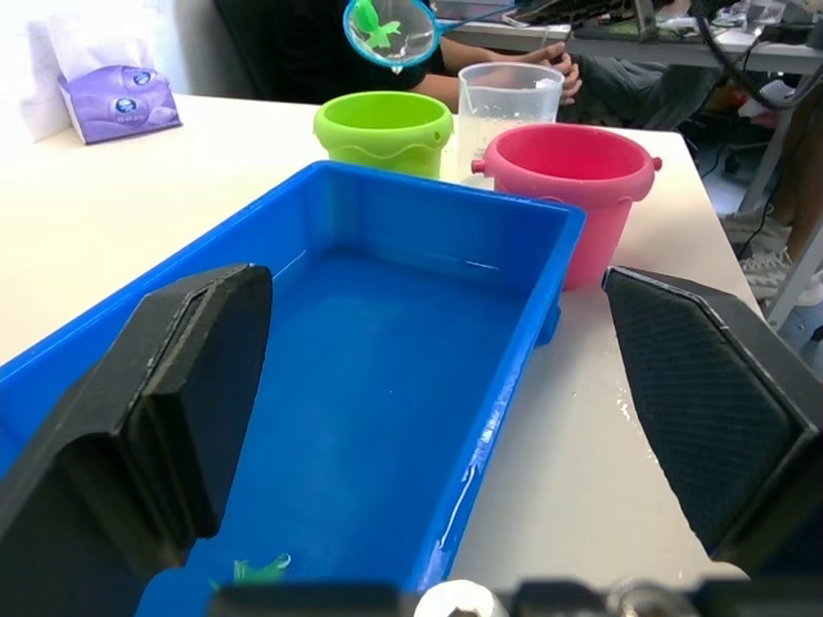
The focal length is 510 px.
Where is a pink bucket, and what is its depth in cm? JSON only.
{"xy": [570, 166], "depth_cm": 38.7}
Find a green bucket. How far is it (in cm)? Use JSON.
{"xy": [395, 131], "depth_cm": 37.0}
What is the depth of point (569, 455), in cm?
24.4
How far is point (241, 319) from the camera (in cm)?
7.7
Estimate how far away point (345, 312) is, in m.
0.324
